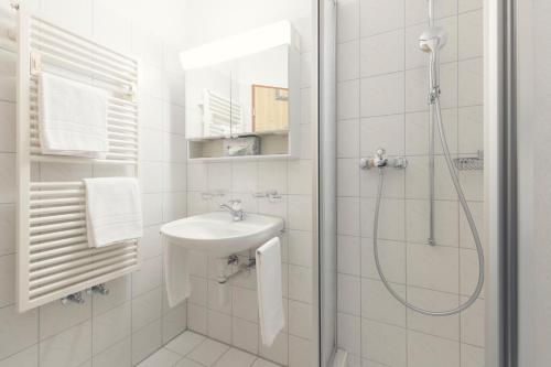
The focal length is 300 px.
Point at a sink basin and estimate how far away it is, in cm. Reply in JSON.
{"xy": [222, 233], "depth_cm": 155.3}
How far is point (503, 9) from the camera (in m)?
0.590
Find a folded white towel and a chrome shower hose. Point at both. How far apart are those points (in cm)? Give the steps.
Folded white towel: pixel (270, 290), depth ≈ 126.3 cm
Chrome shower hose: pixel (468, 219), depth ≈ 110.8 cm
Offset across the image ≈ 81.2 cm
Depth offset = 126.3 - 110.8 = 15.5 cm
Straight-line distance = √(offset across the image² + depth offset²) = √(81.2² + 15.5²) = 82.7 cm
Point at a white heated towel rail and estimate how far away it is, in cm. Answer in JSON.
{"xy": [66, 201], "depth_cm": 122.9}
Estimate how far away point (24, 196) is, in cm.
109.5
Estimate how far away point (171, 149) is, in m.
1.780
